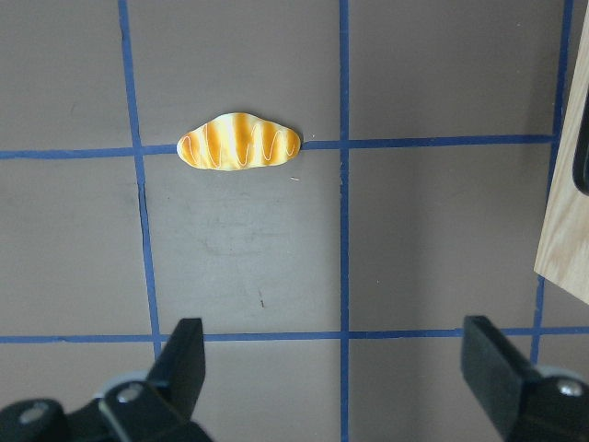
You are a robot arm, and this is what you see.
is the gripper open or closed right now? It's open, with its fingers wide apart.
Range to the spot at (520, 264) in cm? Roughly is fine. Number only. 52
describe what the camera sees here A gripper's two dark fingers are over a grey surface marked with a blue grid, with a toy bread roll on it and part of a light wooden object at the right edge.
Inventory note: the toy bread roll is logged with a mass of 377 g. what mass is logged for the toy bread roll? 377 g
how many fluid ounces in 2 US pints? 2 US pints is 32 US fluid ounces.
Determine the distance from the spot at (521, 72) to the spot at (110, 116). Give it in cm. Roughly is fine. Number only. 46
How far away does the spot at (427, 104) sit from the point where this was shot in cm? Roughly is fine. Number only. 48
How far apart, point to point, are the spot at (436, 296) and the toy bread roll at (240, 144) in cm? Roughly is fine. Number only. 30
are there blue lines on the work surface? Yes, blue lines form a grid across it.
